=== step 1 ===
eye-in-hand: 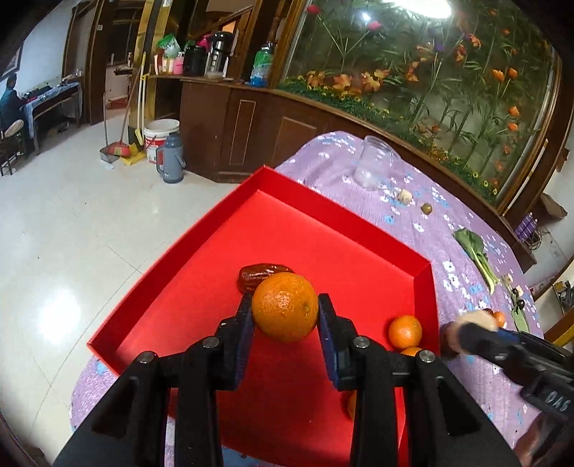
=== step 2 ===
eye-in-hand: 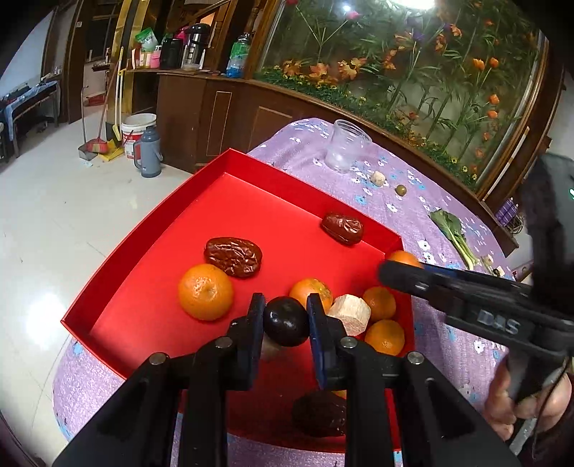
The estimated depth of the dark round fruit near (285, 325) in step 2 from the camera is 10.7 cm.
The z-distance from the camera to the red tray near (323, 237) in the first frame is 23.9 cm.
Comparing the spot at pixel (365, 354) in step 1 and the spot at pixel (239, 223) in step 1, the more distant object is the spot at pixel (239, 223) in step 1.
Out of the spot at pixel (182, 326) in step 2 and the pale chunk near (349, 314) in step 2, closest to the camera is the spot at pixel (182, 326) in step 2.
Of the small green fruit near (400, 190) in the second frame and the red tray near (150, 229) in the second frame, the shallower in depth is the red tray.
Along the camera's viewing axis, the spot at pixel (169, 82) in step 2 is 100.4 cm out.
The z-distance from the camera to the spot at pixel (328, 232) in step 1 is 24.7 cm.
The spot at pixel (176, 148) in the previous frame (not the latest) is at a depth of 125.7 cm.
